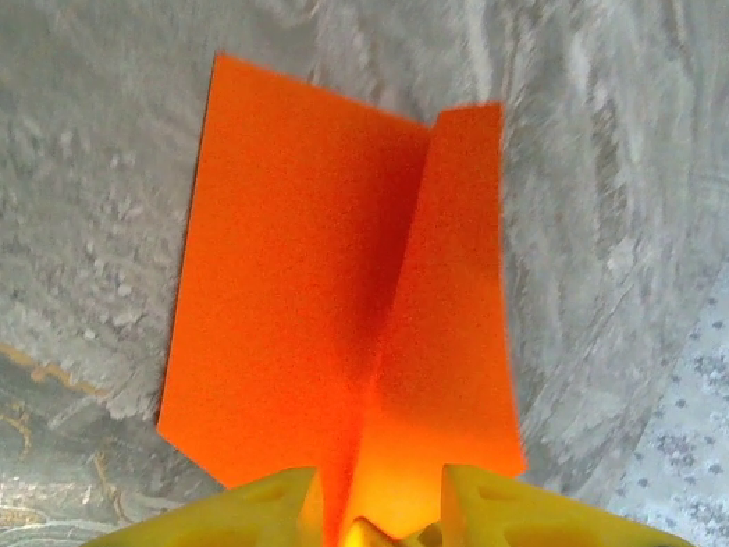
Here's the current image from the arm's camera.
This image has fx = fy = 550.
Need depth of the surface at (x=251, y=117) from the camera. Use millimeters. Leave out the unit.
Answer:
144
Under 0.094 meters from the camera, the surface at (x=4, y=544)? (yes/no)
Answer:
no
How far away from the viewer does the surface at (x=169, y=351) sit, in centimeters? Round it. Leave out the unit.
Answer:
15
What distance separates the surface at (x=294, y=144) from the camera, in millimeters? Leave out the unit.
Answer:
156
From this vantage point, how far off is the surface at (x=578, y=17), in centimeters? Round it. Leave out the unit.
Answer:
24
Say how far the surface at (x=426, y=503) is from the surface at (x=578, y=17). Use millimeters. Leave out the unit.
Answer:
214
